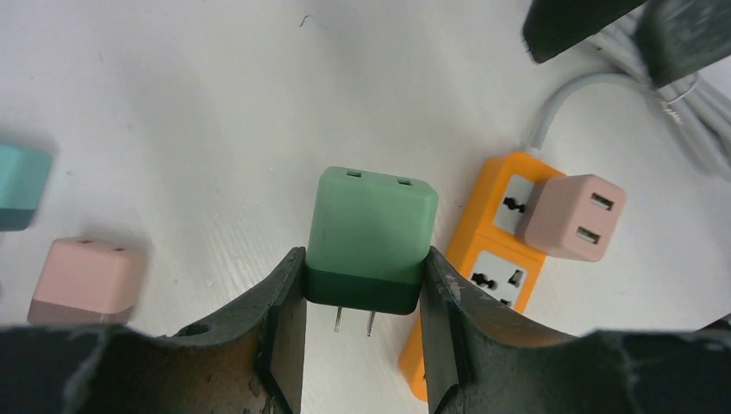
Input: Work out how far point (287, 197) is from the camera's viewpoint. Use centimeters. Roughly is fine.
Output: approximately 23 centimeters
Input: Estimate depth: point (184, 235). Use centimeters. Roughly is fine.
Output: approximately 22 centimeters
Input: closer to camera: point (545, 186) or point (522, 84)?
Output: point (545, 186)
Input: Quick check: how far is point (209, 196) from point (522, 84) in centimeters? Roughly is fine.
Output: approximately 22 centimeters
Input: How far away does point (209, 196) sit from the point where this was shot in centimeters? Roughly is fine.
Output: approximately 23 centimeters
